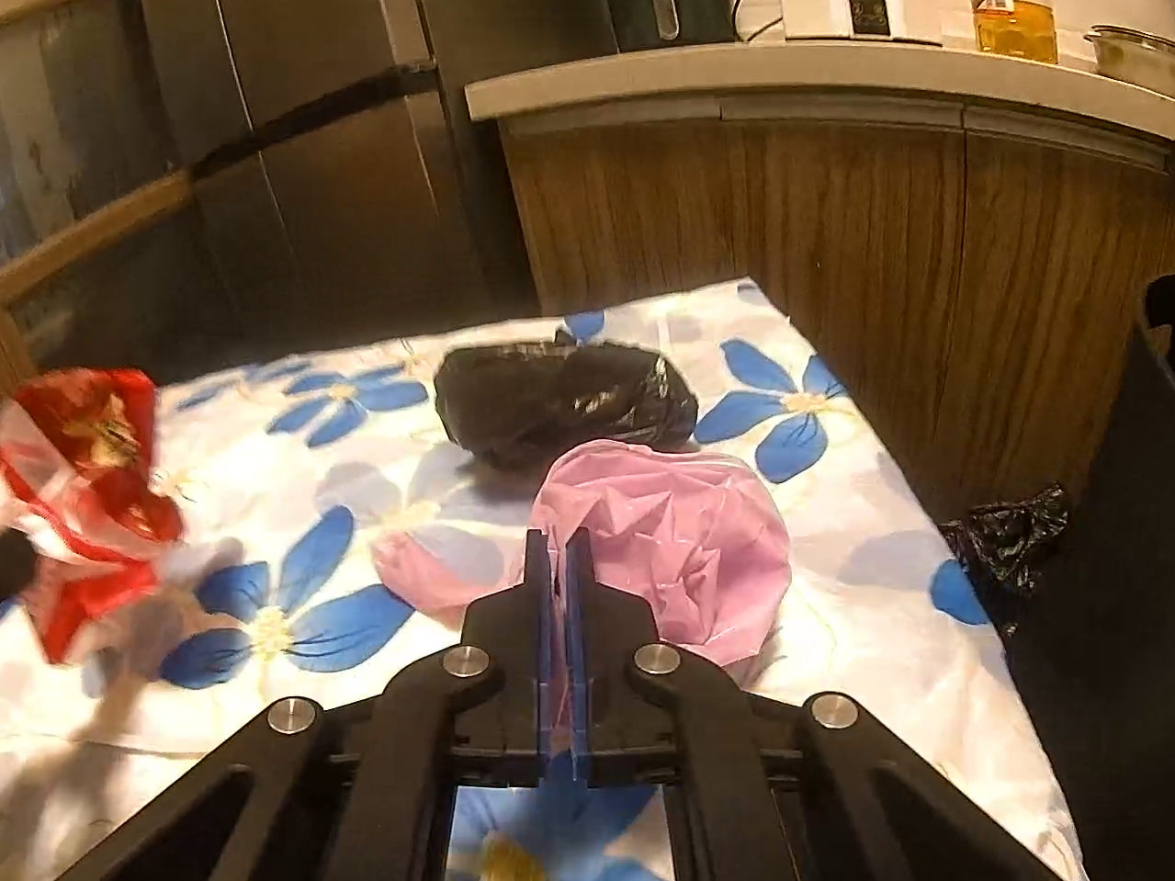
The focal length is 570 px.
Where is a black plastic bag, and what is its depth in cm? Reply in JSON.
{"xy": [559, 400], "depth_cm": 19.8}
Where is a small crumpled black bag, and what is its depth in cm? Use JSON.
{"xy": [1010, 528], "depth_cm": 61.0}
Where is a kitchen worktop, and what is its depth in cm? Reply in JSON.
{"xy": [743, 73], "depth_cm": 53.0}
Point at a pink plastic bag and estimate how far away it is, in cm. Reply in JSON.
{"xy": [679, 537], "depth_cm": 13.2}
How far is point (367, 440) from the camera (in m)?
0.27
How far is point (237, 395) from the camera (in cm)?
33.9
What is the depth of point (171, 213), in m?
0.99
